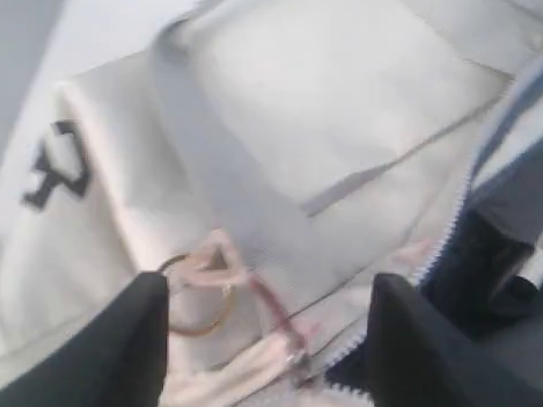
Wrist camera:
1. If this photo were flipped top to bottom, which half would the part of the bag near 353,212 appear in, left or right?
right
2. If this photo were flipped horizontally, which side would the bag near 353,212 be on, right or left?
left
